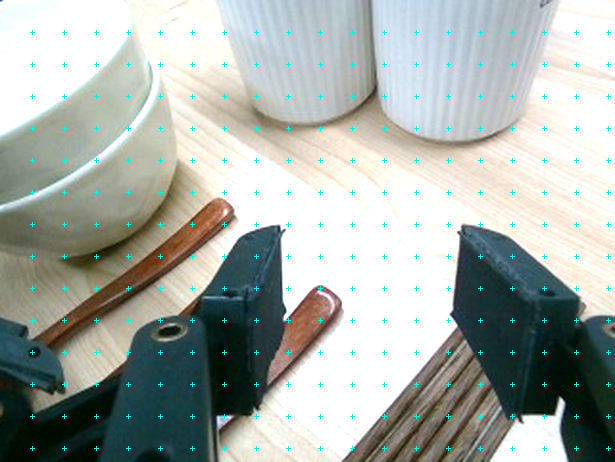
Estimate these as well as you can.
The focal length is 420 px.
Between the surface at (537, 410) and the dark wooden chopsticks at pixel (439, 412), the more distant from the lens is the dark wooden chopsticks at pixel (439, 412).
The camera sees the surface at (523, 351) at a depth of 71 millimetres.
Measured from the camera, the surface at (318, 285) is 182 millimetres away.
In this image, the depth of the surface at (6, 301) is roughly 216 millimetres.
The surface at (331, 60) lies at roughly 215 millimetres from the camera.
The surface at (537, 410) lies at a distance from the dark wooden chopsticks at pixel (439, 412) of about 78 millimetres.
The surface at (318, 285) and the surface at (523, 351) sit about 116 millimetres from each other.
